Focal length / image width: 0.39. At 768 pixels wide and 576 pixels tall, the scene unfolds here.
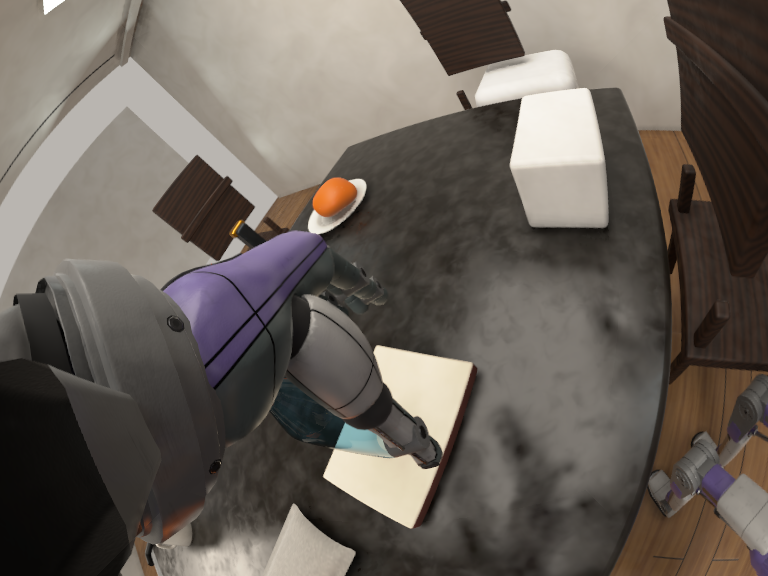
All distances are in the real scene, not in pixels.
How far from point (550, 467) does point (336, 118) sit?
2680mm

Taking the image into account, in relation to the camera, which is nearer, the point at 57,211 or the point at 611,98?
the point at 611,98

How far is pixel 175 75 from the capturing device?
216.8cm

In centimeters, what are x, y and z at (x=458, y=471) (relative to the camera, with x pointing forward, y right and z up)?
(30.2, 8.9, -21.8)

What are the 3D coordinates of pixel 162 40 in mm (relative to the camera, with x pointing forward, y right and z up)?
(1698, -2286, 2554)

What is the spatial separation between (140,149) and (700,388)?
639.1cm

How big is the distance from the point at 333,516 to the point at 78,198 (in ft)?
17.941

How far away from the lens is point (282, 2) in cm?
131.5

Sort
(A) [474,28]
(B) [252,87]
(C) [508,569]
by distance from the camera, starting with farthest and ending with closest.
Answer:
(B) [252,87]
(A) [474,28]
(C) [508,569]

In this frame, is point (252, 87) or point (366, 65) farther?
point (252, 87)

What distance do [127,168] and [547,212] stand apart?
5.555m

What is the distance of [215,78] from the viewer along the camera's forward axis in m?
2.141

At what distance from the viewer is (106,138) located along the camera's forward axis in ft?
9.433

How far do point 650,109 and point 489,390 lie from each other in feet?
6.546

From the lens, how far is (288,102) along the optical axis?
225.0cm

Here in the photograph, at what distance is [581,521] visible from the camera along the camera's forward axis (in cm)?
19.2

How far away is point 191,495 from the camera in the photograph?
0.119 feet

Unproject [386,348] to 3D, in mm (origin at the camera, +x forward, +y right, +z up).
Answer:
(435, 4, -89)

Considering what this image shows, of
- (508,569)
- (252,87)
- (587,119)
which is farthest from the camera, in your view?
(252,87)

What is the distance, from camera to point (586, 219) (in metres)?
0.350

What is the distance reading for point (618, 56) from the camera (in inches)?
35.55

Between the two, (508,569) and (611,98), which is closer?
(508,569)

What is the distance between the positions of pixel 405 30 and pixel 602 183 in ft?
5.946
